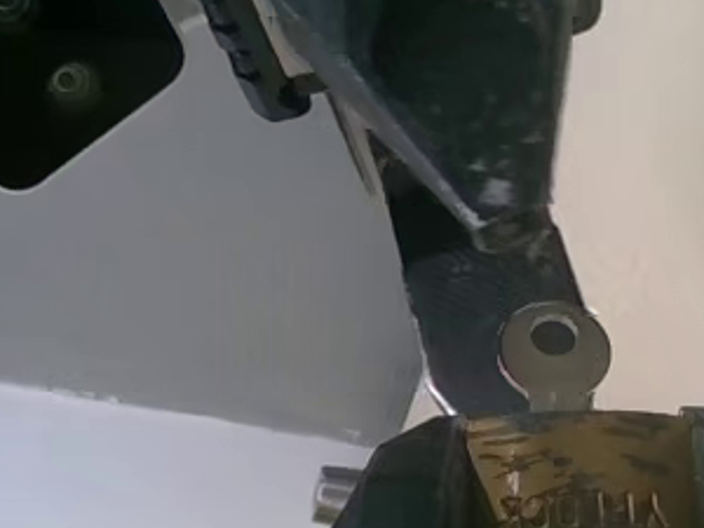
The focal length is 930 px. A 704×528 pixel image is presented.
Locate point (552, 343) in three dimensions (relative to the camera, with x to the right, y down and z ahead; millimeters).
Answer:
(24, 10, 109)

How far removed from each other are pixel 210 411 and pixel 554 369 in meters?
0.792

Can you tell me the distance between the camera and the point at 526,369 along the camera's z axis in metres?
0.108

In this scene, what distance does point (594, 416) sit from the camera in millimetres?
90

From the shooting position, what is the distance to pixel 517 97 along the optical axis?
0.085 metres

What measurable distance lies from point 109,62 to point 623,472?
10.8cm

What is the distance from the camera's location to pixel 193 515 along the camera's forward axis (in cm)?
80.8

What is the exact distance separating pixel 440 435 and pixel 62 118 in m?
0.094

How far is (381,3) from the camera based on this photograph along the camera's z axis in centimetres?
8.3

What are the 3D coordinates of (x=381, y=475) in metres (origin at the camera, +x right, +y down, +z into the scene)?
(0.003, 0.019, 0.083)

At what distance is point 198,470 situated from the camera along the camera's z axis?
0.844 metres

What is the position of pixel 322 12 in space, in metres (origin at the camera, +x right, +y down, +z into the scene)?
(-0.002, -0.022, 0.087)

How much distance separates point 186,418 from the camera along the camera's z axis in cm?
87.9

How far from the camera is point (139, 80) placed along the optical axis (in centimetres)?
16.0

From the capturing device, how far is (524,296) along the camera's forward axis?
12.1 centimetres
